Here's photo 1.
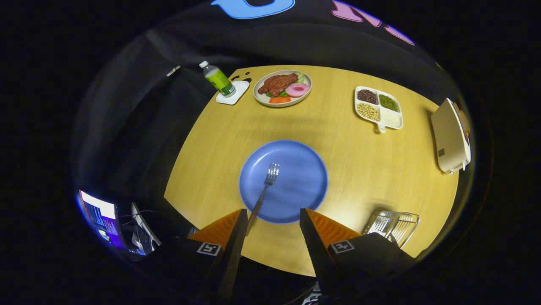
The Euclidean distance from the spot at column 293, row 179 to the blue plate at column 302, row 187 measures 2.8 centimeters.
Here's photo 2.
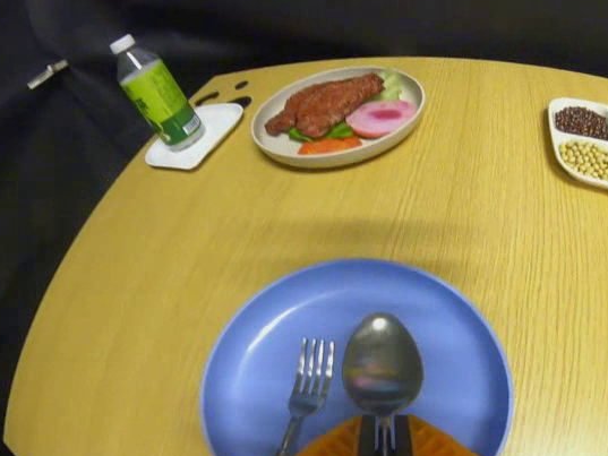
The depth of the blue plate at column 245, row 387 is 23.7 centimeters.
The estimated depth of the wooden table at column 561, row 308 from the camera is 20.8 centimeters.
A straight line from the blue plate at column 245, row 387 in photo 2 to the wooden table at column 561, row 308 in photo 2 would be 23.6 centimeters long.
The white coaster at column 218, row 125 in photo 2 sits 51.2 centimeters from the camera.
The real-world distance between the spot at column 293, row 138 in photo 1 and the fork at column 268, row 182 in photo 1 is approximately 14.2 centimeters.
